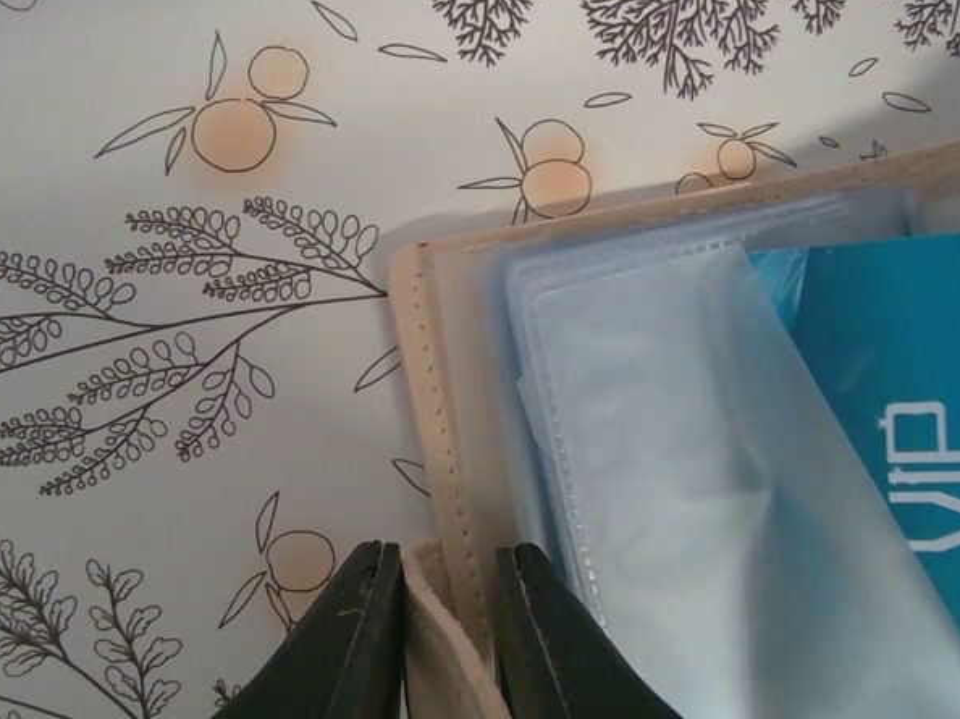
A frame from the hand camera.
Which vertical edge of the picture, right or left, is nearest to the blue VIP card at (955, 327)?
right
Which half of the frame is the better place to drop a tool that must not touch the blue VIP card at (955, 327), right or left?
left
